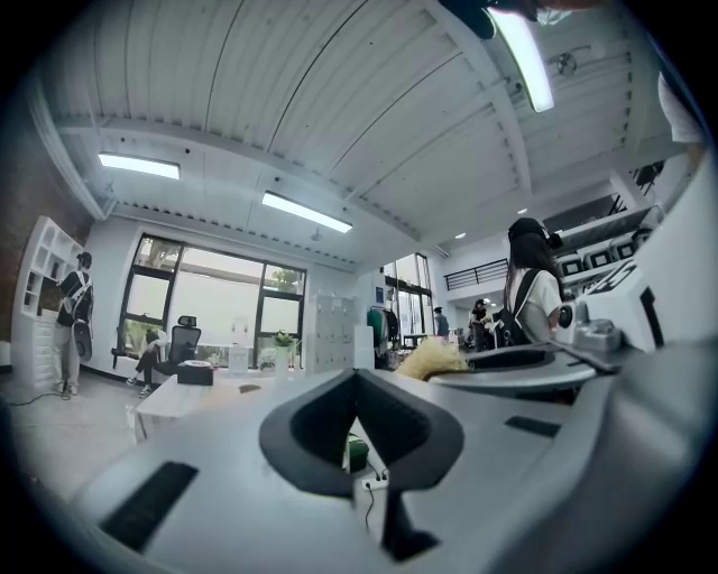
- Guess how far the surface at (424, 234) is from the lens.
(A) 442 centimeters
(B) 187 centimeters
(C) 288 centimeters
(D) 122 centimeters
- C
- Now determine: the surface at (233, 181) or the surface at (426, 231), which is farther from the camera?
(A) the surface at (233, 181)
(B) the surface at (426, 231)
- B
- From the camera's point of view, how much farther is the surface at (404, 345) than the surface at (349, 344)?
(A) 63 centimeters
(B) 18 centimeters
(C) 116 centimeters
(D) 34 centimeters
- C
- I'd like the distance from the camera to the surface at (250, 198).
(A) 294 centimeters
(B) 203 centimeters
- B
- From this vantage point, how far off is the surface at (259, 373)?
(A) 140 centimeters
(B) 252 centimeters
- B
